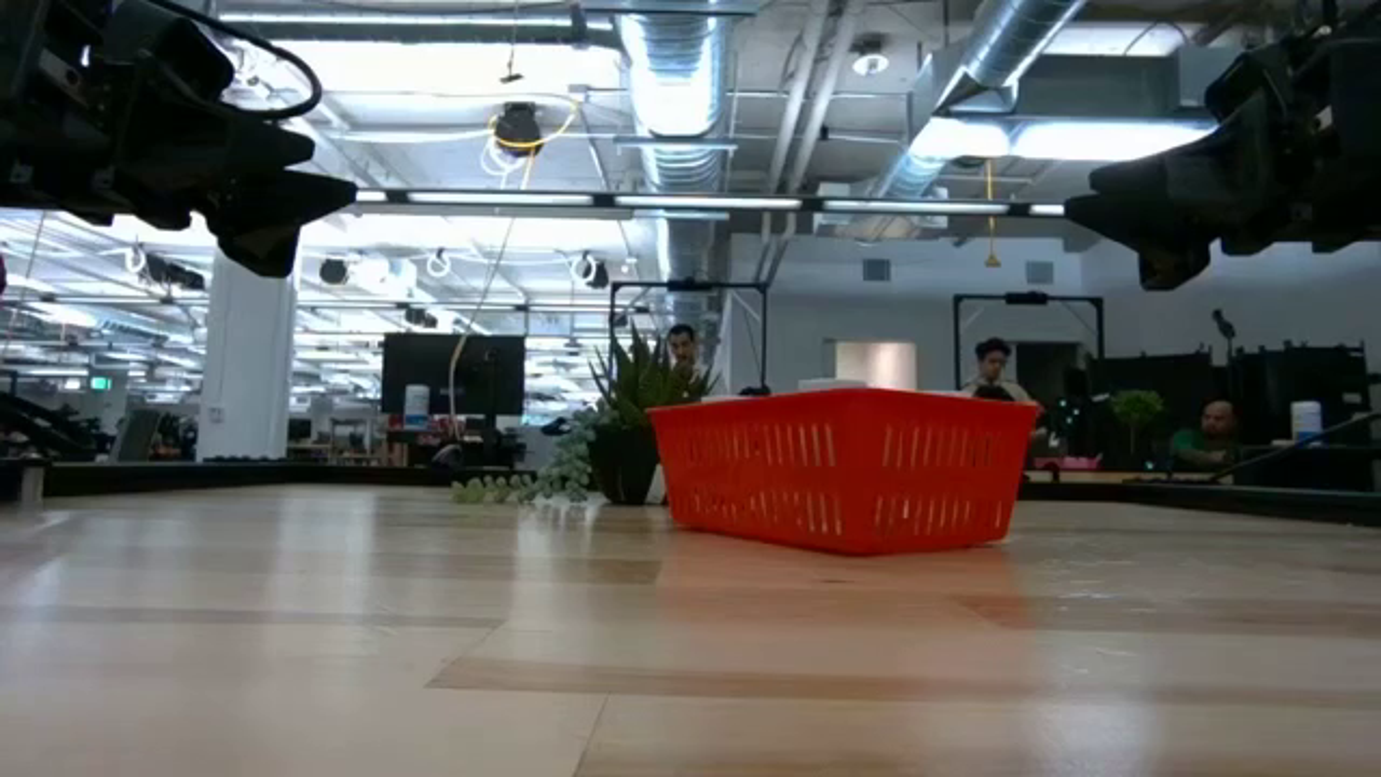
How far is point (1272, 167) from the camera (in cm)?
34.4
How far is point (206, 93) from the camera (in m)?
0.40
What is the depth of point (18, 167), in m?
0.35
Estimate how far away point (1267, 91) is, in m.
0.38
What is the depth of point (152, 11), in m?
0.37
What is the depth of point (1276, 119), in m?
0.39
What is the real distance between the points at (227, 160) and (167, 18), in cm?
10.2
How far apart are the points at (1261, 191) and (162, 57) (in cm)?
56.3
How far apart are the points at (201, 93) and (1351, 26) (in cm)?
61.4
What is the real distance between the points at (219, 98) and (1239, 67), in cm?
58.3
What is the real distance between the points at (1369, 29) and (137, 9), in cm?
63.2
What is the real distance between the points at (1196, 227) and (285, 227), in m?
0.53
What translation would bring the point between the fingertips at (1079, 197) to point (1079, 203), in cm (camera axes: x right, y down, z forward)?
0.9, -0.1, 1.6
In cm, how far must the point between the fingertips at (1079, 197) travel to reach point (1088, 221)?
2.2
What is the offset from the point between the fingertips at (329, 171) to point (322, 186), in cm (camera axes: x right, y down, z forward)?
-1.4, 0.2, 2.0
